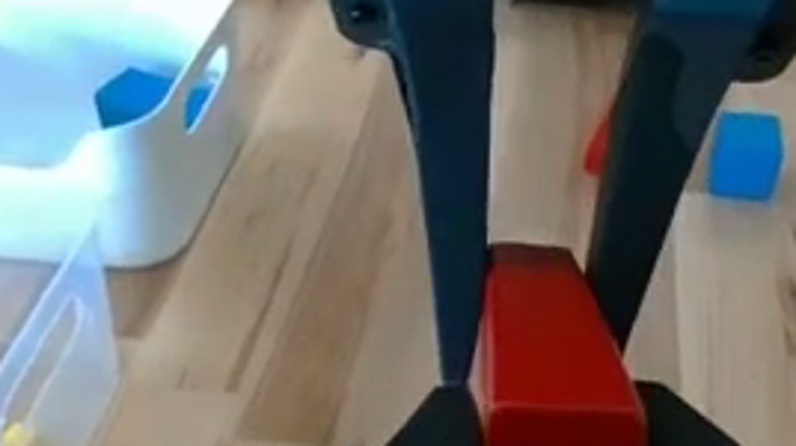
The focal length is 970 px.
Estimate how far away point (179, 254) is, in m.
0.444
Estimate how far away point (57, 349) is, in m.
0.329
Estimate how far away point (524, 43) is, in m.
0.582
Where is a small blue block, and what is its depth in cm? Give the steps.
Location: (746, 144)
Endpoints: (741, 196), (752, 113)
Size in the image = sqrt((752 - 741)^2 + (196 - 113)^2) = 84 px
Real size ≈ 4.0 cm
Depth = focal length * real size / size in the image = 970 * 4.0 / 84 = 46.2 cm
